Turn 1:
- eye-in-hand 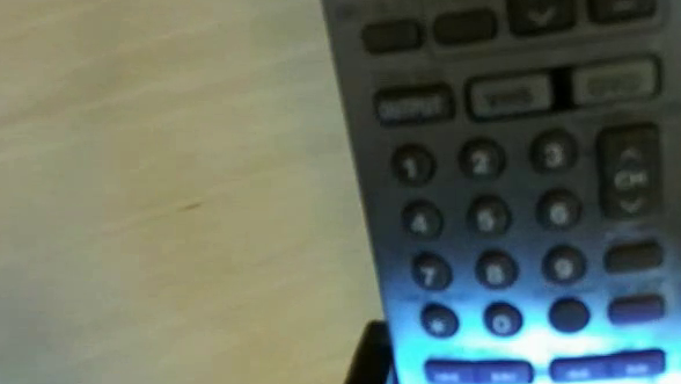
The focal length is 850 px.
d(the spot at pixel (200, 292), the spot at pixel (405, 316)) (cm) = 26.2
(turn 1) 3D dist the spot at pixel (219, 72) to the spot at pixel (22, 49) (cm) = 8.1
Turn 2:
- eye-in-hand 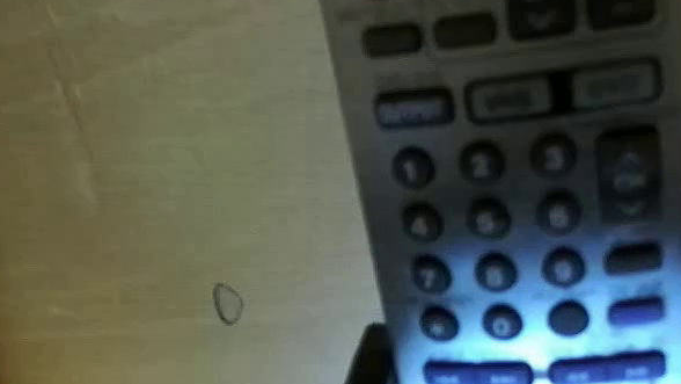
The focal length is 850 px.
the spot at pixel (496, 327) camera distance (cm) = 13.0
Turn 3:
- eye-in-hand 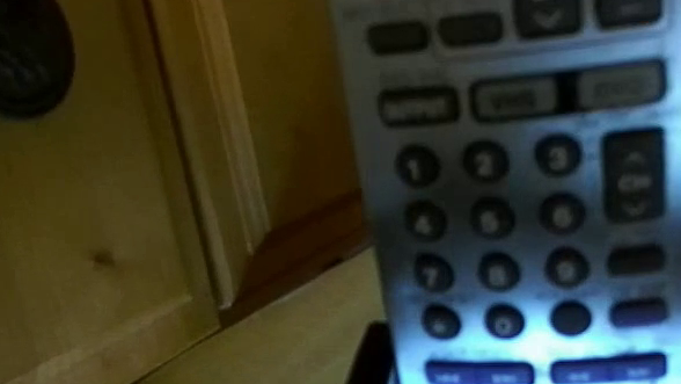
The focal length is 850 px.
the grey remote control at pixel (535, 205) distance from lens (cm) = 12.3
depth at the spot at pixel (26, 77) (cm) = 18.7
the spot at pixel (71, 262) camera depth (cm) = 21.6
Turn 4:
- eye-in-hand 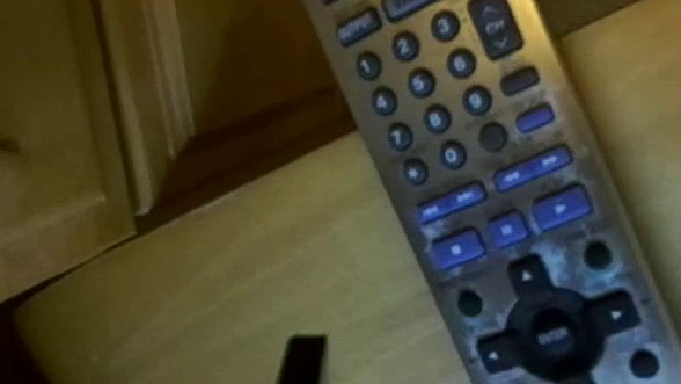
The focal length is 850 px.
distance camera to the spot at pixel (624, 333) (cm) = 19.2
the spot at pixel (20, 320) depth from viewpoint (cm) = 29.4
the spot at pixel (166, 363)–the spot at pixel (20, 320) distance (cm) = 6.1
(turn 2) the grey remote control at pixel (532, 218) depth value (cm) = 12.4
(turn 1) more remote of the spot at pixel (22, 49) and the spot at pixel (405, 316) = spot at pixel (22, 49)
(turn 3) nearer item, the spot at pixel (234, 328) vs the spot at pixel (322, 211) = spot at pixel (234, 328)
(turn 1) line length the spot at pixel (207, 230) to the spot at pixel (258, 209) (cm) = 2.5
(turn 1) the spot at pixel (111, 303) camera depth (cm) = 39.0
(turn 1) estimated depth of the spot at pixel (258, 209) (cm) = 39.3
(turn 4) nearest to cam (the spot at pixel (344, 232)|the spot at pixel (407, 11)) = spot at pixel (407, 11)
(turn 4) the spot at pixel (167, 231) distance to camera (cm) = 25.5
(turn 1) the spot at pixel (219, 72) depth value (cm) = 38.1
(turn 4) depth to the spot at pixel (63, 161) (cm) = 22.8
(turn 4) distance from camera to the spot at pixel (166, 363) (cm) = 26.8
